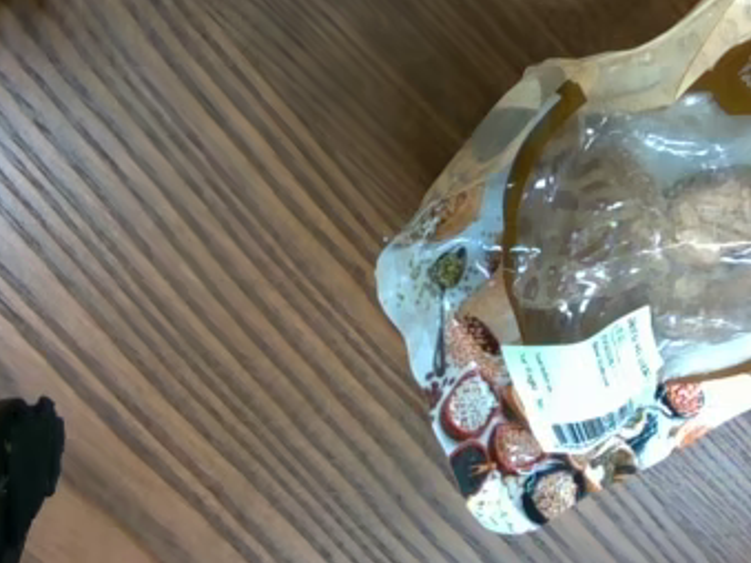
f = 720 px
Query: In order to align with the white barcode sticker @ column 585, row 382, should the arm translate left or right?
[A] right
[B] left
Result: [A]
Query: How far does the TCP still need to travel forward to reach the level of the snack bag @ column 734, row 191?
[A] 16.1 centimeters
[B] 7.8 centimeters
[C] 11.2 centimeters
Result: [B]
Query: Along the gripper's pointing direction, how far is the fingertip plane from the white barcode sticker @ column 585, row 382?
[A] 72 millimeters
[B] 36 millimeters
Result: [A]
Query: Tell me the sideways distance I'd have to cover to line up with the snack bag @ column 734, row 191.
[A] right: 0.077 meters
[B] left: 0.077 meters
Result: [A]
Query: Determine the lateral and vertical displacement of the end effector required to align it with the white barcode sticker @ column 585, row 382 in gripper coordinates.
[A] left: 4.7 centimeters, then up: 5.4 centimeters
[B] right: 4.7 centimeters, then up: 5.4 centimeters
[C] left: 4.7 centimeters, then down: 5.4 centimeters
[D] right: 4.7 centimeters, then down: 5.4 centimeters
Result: [D]
